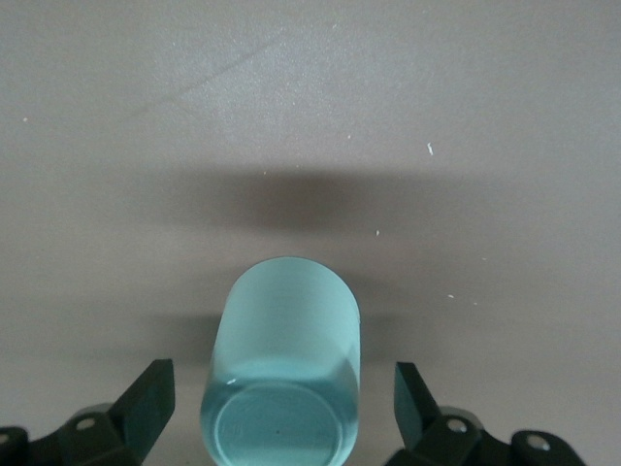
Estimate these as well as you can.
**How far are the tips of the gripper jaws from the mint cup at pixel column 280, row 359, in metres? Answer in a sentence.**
Right now, the mint cup at pixel column 280, row 359 is 0.051 m from the gripper tips.

